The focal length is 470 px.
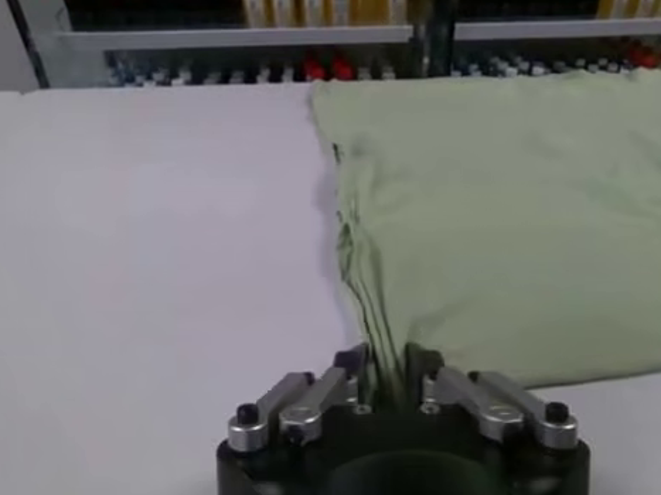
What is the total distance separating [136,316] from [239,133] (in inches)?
10.10

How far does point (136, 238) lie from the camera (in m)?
0.347

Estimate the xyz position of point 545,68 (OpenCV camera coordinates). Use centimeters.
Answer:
(67.6, -56.1, 142.2)

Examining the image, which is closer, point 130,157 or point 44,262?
point 44,262

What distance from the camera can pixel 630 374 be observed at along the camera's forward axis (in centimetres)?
24.0

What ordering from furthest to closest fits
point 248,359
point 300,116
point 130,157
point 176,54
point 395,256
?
point 176,54 > point 300,116 > point 130,157 > point 395,256 > point 248,359

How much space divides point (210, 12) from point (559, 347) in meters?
1.229

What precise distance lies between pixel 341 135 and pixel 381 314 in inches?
9.63

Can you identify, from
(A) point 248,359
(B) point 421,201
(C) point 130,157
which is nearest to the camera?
(A) point 248,359

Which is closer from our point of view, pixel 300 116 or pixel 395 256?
pixel 395 256

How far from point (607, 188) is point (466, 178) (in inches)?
4.67

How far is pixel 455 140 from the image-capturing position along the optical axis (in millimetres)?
455

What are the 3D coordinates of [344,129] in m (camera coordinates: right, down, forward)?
(0.015, -0.121, 0.480)

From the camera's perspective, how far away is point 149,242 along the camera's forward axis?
0.343 metres

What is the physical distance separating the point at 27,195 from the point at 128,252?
13.3cm

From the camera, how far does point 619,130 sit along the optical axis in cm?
46.8

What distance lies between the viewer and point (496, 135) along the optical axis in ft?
1.524

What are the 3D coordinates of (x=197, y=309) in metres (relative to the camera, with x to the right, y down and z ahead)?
(-0.080, 0.037, 0.288)

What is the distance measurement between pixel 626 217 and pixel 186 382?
332 mm

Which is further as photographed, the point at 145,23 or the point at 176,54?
the point at 176,54

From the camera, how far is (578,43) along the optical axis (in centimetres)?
148.7

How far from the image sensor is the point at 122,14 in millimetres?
1192

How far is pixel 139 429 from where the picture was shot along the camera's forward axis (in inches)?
8.87
